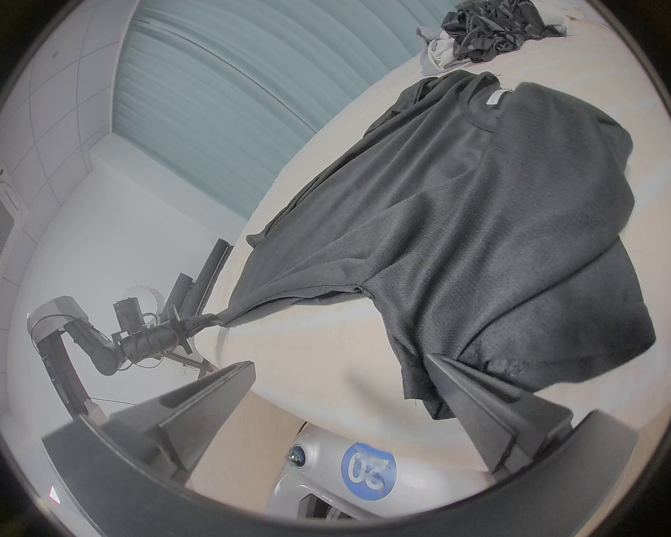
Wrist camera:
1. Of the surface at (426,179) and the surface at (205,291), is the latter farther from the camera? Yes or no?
Yes
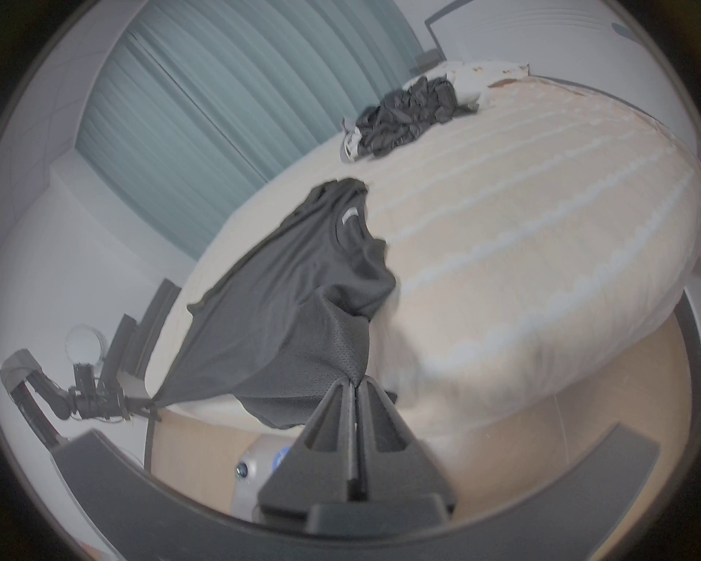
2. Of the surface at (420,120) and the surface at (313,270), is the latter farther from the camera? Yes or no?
No
